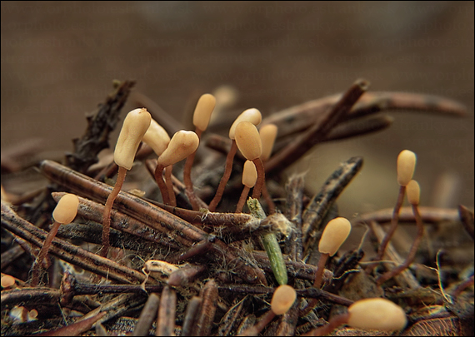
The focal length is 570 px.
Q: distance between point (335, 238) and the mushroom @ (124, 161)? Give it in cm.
1.6
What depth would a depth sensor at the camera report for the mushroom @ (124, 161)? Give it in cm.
4.2
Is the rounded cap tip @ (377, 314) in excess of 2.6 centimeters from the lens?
Yes
